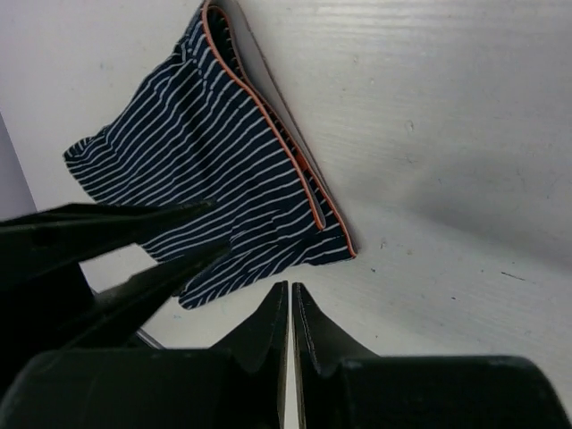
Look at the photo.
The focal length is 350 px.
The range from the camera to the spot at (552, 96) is 5 in.
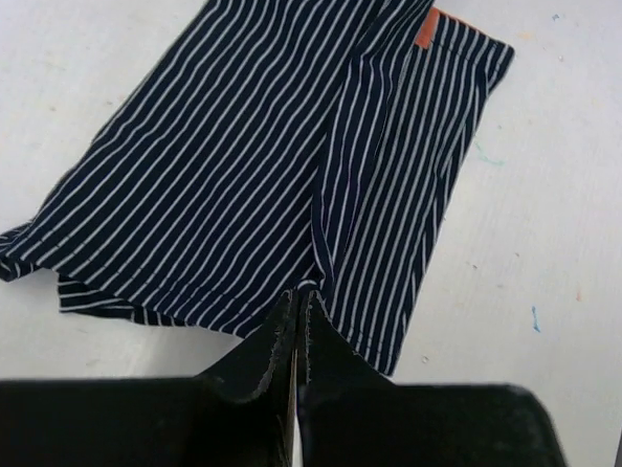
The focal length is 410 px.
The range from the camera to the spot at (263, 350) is 4 in.
